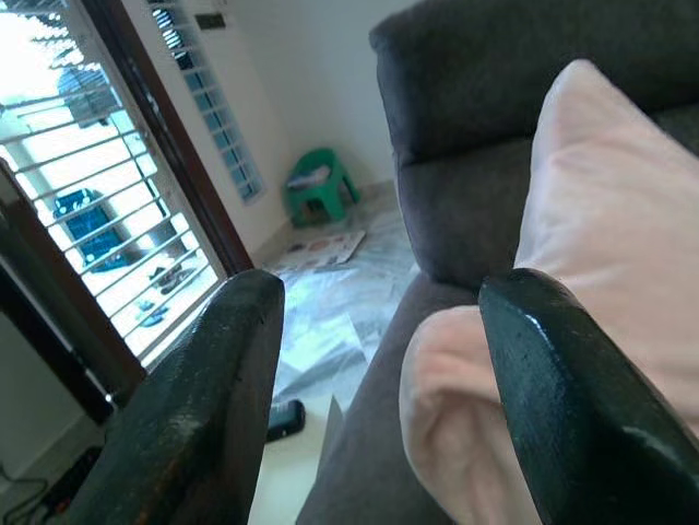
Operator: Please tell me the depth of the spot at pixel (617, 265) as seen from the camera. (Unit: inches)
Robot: 10.4 in
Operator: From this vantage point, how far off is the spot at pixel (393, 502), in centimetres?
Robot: 35.9 cm
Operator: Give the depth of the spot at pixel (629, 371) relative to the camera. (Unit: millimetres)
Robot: 62 mm
